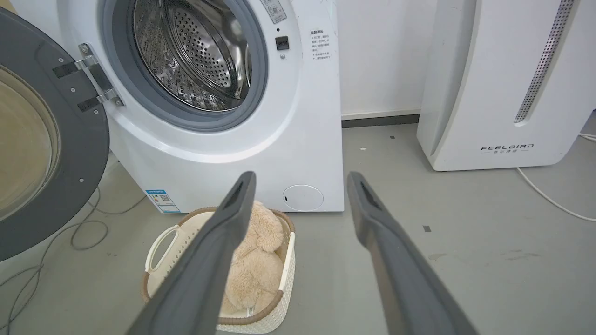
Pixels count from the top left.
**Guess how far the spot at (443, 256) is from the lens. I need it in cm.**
54.7 cm

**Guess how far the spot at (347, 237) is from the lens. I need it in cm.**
62.8 cm

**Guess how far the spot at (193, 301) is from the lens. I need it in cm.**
5.7 cm

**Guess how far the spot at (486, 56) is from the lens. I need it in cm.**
49.6 cm

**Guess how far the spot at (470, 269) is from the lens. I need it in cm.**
51.2 cm

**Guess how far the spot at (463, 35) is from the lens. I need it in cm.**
51.3 cm

